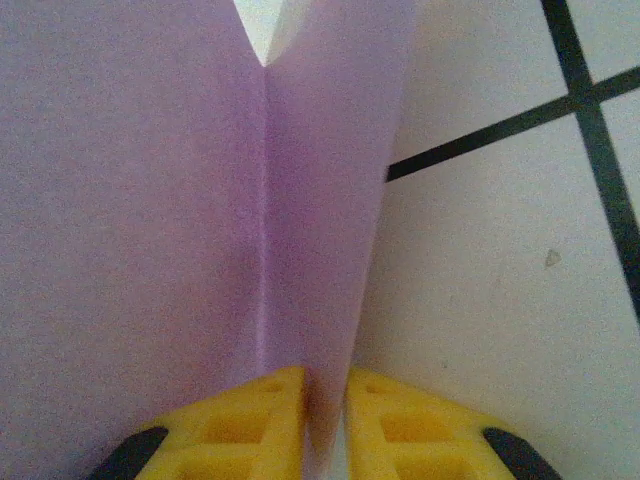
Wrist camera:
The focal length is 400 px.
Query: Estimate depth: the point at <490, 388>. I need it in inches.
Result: Looks like 3.1in.
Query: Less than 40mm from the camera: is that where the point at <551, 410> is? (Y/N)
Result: N
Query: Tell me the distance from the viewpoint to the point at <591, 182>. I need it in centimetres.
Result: The point at <591, 182> sits about 7.2cm away.
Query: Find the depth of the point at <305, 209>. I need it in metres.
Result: Somewhere near 0.103m.
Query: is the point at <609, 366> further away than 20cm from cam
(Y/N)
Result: N
